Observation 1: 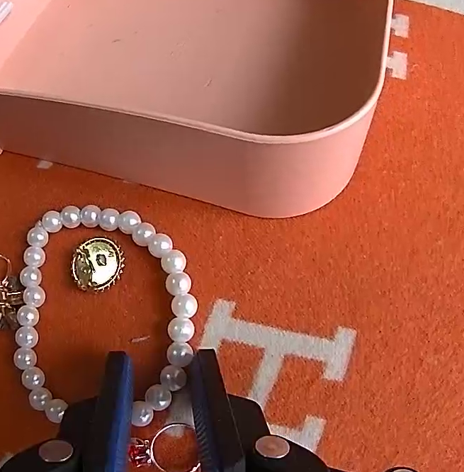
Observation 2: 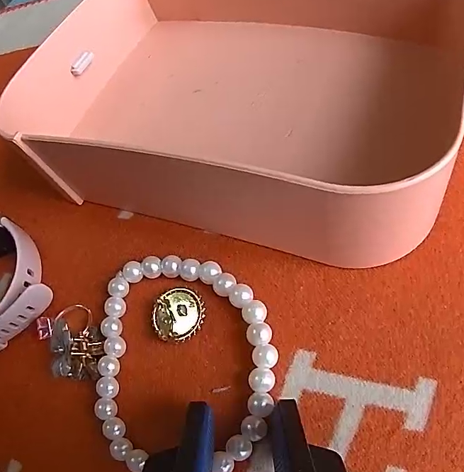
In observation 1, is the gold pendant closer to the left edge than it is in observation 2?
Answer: Yes
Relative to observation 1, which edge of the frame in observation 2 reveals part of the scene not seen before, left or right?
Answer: Left
